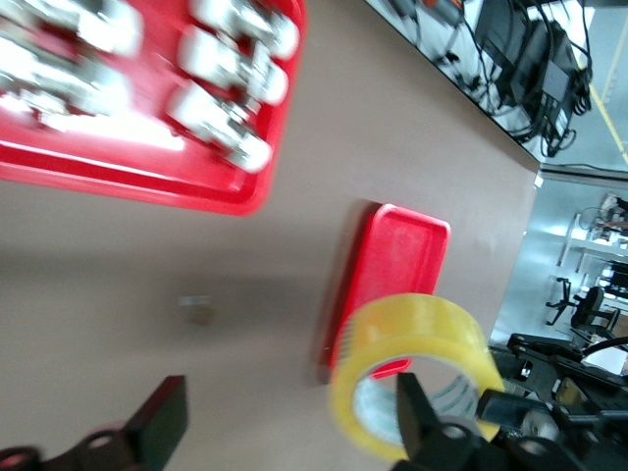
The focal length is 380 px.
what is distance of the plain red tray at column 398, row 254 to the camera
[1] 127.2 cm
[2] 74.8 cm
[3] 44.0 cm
[2]
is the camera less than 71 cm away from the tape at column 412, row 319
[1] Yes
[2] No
[1]
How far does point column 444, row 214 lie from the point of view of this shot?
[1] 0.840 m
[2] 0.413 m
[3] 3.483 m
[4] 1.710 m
[1]
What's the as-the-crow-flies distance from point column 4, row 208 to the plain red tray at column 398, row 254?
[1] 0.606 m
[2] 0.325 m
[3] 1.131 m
[1]
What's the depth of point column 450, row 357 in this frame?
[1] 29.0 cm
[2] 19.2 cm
[1]
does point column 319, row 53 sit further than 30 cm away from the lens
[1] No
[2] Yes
[2]
